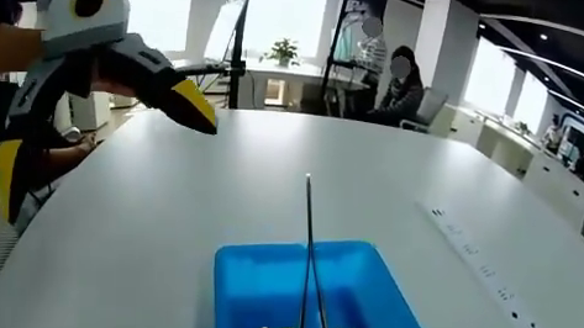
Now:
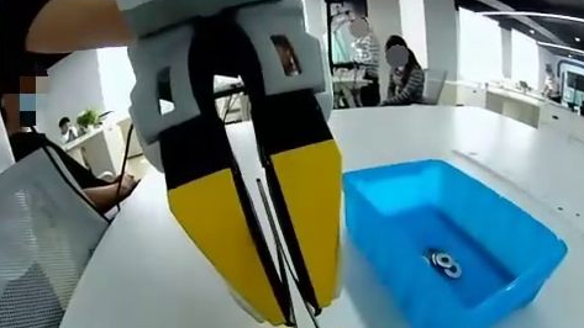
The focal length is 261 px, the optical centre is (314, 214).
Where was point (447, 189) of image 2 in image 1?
[366, 281]
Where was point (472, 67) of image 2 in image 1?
[476, 96]
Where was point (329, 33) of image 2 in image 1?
[337, 29]
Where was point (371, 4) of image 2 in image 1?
[389, 9]
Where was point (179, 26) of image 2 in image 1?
moved
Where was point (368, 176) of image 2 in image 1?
[258, 255]
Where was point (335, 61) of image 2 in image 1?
[335, 57]
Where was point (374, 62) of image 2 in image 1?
[376, 67]
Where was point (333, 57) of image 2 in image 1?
[335, 53]
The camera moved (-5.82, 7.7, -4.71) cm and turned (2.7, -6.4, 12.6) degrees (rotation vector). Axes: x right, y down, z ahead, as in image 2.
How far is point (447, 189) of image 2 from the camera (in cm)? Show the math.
Match in image 1: (366, 281)
Lens distortion: too large to triangulate
Estimated depth: about 24.0 cm
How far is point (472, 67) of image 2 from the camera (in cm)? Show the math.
Match in image 1: (476, 96)
Lens distortion: too large to triangulate
Estimated depth: about 369.1 cm
